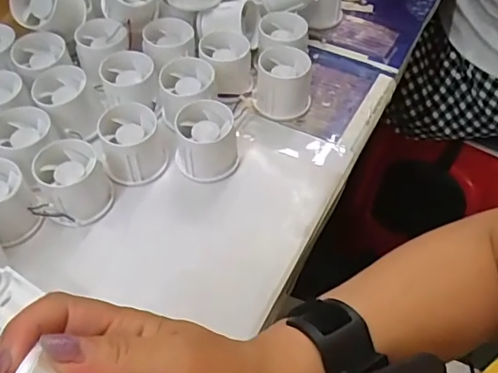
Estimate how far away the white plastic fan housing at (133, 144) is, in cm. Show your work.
Edges: (133, 102), (133, 186)
Real span ≈ 7.5 cm
Span in the image = 186 − 102 = 84 px
Focal length ≈ 510 px
Depth = focal length × real span / span in the image = 510 × 7.5 / 84 = 45.5 cm
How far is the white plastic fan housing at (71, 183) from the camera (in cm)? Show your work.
Edges: (69, 138), (69, 226)
Real span ≈ 7.3 cm
Span in the image = 226 − 138 = 88 px
Depth = focal length × real span / span in the image = 510 × 7.3 / 88 = 42.3 cm
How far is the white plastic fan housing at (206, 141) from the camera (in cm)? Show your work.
Edges: (206, 99), (206, 182)
Real span ≈ 7.4 cm
Span in the image = 182 − 99 = 83 px
Depth = focal length × real span / span in the image = 510 × 7.4 / 83 = 45.5 cm
